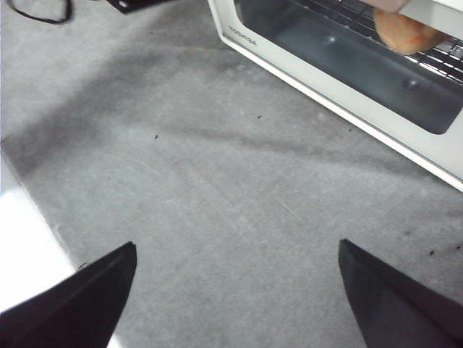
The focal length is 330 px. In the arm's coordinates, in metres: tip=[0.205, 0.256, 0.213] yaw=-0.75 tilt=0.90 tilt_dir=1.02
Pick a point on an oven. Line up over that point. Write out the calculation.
Oven: pixel (347, 72)
Spot straight below the gripper: (287, 310)
Error right in the image ≈ 0.083 m
Error up in the image ≈ 0.233 m
Image right, in the arm's axes = (cos(yaw), sin(yaw)) = (cos(-0.75), sin(-0.75)) = (0.732, -0.682)
Image up, in the arm's axes = (-sin(yaw), cos(yaw)) = (0.682, 0.732)
Move = error right · image right + error up · image up = 0.083 · (0.732, -0.682) + 0.233 · (0.682, 0.732) = (0.220, 0.114) m
Goal = tip + move = (0.205, 0.256) + (0.220, 0.114) = (0.425, 0.370) m
Length of the move = √(0.220² + 0.114²) = 0.248 m
Lined up before the move (within 0.02 m)? 0.248 ≥ 0.02, so no
